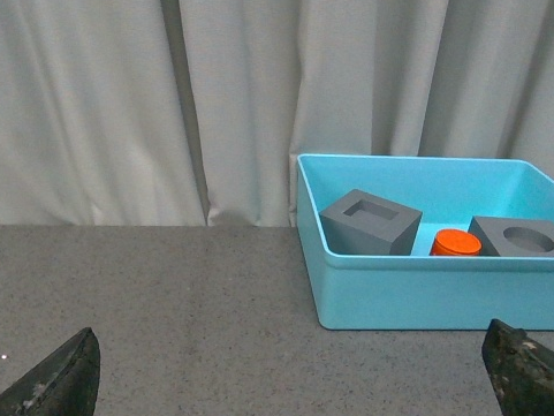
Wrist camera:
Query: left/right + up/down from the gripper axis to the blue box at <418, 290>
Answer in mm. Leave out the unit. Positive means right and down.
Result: [162, 187]
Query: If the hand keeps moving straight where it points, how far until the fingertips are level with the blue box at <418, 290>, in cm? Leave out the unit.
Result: 28.9
